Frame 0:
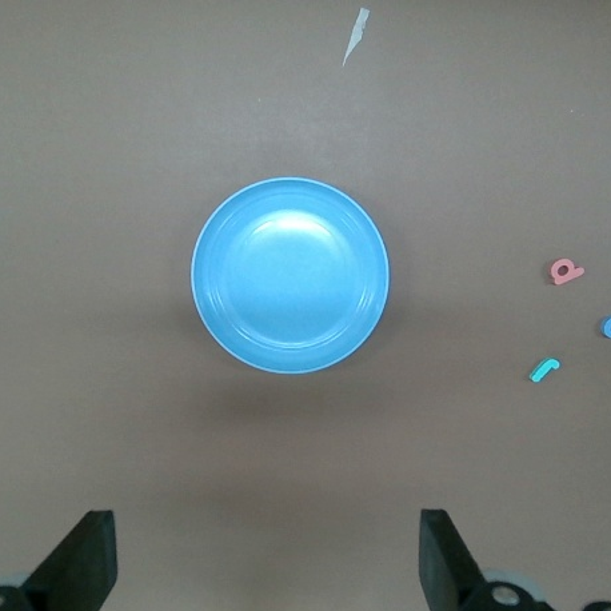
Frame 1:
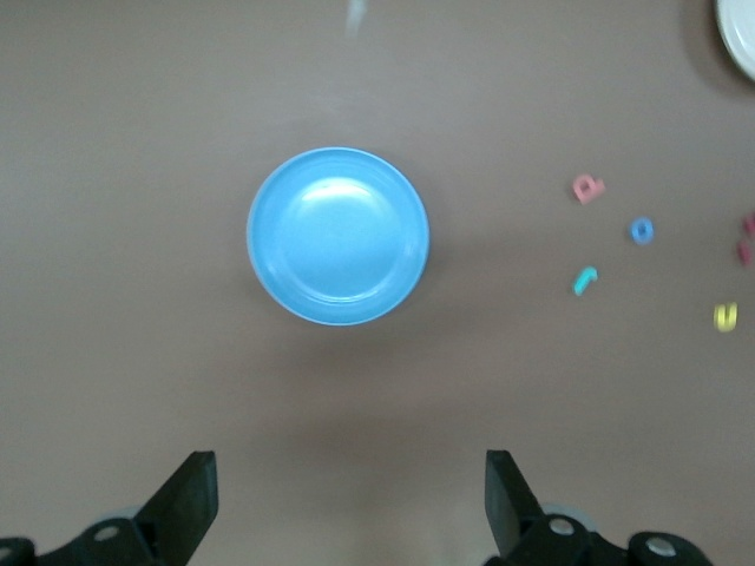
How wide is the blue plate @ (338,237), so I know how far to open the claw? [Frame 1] roughly 7.9 inches
